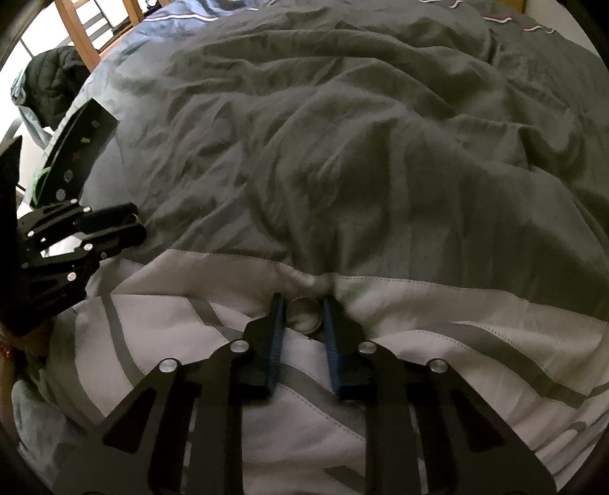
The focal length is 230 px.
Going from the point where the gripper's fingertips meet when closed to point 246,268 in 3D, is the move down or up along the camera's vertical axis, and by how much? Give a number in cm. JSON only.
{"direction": "up", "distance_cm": 2.6}

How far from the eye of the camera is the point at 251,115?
0.16 m

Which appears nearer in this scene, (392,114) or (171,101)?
(392,114)

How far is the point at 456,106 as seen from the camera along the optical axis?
121 millimetres

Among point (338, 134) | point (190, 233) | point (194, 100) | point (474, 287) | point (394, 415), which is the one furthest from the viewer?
point (194, 100)

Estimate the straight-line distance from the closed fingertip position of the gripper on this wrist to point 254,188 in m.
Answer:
0.08

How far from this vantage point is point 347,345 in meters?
0.08

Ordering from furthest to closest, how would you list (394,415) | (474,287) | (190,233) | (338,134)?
(190,233)
(338,134)
(474,287)
(394,415)

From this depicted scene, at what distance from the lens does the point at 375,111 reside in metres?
0.10

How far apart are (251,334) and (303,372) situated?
25mm

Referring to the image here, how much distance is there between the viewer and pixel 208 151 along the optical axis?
0.16 m

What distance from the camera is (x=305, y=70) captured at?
15.9 cm

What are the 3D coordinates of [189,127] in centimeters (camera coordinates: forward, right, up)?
(17.2, -10.2, 10.6)

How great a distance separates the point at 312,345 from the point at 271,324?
20 mm

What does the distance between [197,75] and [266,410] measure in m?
0.30

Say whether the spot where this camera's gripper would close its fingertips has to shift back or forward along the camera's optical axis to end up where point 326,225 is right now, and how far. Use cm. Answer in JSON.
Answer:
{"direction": "back", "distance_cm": 2.2}

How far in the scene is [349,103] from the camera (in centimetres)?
10.7

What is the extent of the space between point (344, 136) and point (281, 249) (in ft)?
0.21

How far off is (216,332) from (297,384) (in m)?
0.04

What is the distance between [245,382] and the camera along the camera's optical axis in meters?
0.07

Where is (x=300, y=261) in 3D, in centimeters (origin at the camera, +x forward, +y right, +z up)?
(11.3, -0.2, -0.7)

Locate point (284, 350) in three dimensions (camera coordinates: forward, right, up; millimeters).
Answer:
(91, -9, -43)

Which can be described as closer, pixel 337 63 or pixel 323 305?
pixel 323 305

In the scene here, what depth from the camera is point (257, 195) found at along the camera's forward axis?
0.423 feet

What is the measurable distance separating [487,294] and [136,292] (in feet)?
0.62

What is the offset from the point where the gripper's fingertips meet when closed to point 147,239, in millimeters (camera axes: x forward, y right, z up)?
(20, -119, 42)
